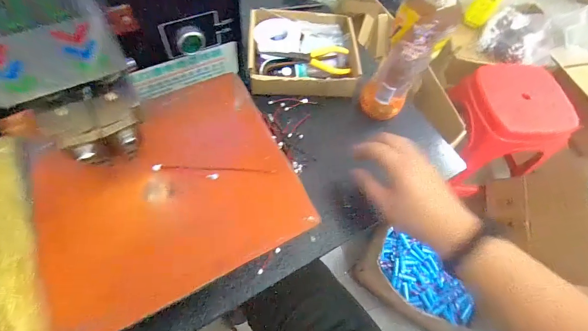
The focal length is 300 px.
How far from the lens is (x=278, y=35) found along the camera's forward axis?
483 millimetres

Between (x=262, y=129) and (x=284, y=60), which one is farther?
(x=284, y=60)

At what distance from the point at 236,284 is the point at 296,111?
0.861ft

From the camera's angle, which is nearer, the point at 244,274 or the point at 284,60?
the point at 244,274

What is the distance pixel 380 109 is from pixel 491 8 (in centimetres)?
93.0

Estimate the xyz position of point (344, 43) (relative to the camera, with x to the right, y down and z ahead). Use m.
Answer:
(0.083, -0.199, 0.489)

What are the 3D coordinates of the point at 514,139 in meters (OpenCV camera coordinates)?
(0.648, -0.076, 0.880)

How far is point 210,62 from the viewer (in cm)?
37.9

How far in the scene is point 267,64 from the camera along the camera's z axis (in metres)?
0.464

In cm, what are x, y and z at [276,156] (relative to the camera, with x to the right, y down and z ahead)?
(-1.7, -0.9, 30.2)

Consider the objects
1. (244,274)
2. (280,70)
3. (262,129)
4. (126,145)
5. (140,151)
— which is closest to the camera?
(126,145)

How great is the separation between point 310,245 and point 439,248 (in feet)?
0.486

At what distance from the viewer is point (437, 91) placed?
873 millimetres

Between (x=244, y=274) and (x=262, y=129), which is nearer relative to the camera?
(x=262, y=129)

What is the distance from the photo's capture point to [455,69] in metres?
0.959

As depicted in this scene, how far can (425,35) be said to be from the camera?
33.3cm

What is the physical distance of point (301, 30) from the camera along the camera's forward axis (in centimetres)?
48.4

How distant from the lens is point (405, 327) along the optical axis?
97.0 centimetres

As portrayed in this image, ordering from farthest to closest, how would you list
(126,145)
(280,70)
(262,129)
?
(280,70), (262,129), (126,145)

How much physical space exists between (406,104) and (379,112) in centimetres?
58.7

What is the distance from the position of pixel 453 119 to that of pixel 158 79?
785 millimetres

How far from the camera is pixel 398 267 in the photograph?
840mm

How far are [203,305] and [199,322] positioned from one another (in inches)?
0.76
